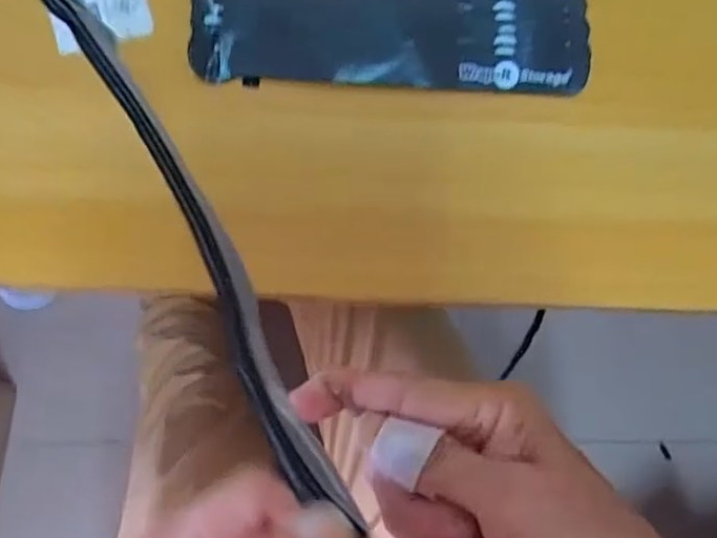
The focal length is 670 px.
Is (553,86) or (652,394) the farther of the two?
(652,394)

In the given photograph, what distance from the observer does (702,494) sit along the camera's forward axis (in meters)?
0.799

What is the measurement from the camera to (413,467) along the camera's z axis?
0.710 ft

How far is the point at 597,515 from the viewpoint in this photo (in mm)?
200

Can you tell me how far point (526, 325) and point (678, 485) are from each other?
0.853 ft

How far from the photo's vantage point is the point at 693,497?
799 millimetres

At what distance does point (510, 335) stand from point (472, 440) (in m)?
0.622

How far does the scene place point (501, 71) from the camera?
349 mm

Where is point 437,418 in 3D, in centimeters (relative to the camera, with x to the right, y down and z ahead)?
(2.6, 5.0, 22.1)

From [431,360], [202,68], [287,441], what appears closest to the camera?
[287,441]

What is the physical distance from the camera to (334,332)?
474mm

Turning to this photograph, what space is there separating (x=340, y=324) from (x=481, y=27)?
21.4 cm

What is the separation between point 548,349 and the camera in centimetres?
85.3

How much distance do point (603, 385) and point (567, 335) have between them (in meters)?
0.074

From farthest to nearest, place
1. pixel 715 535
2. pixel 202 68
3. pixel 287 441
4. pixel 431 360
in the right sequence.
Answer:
pixel 715 535
pixel 431 360
pixel 202 68
pixel 287 441

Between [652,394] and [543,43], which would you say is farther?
[652,394]

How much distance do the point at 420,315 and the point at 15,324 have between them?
23.81 inches

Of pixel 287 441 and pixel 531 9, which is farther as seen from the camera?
pixel 531 9

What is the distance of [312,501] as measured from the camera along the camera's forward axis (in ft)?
0.576

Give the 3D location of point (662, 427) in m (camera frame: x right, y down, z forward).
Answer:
(0.366, 0.191, 0.812)

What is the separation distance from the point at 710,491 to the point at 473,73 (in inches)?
26.72

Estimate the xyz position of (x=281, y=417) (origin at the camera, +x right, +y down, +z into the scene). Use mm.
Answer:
(-21, 41, 183)

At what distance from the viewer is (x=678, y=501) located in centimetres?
80.2
